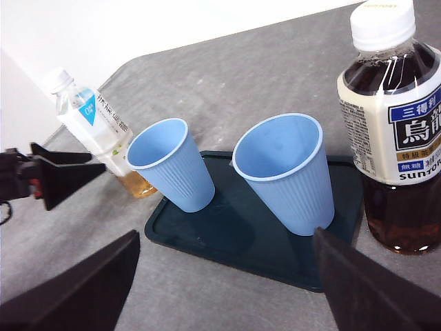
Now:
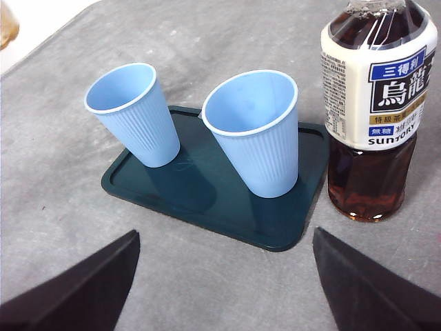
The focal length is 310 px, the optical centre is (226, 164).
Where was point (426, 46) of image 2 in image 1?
[440, 85]
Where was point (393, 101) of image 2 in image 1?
[418, 138]
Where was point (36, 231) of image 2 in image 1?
hidden
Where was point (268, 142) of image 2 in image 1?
[299, 183]
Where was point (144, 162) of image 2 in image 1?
[182, 208]
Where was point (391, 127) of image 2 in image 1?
[421, 162]
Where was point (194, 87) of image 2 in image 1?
[224, 130]
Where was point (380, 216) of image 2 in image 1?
[426, 247]
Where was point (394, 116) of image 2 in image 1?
[421, 151]
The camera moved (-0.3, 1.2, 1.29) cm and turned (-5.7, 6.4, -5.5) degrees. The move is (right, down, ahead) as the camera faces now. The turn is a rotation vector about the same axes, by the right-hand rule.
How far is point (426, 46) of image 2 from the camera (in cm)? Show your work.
Same point in image 1: (440, 85)
Lens distortion: small
With the camera's turn undone = (440, 85) rotated by (5.7, -6.4, 5.5) degrees = (405, 77)
Disparity in y = 77 - 46 = 31 px
Pixels from centre = 77 - 164 = -87 px
Depth = (focal length * move down - pixels from centre * move ahead) / disparity = (310 * 1.2 - (-87) * 1.29) / 31 = (372 - (-112.23)) / 31 = 484.23 / 31 = 15.6 cm
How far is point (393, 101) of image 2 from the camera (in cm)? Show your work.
Same point in image 1: (418, 138)
Lens distortion: small
With the camera's turn undone = (418, 138) rotated by (5.7, -6.4, 5.5) degrees = (378, 125)
Disparity in y = 125 - 101 = 24 px
Pixels from centre = 125 - 164 = -39 px
Depth = (focal length * move down - pixels from centre * move ahead) / disparity = (310 * 1.2 - (-39) * 1.29) / 24 = (372 - (-50.31)) / 24 = 422.31 / 24 = 17.6 cm
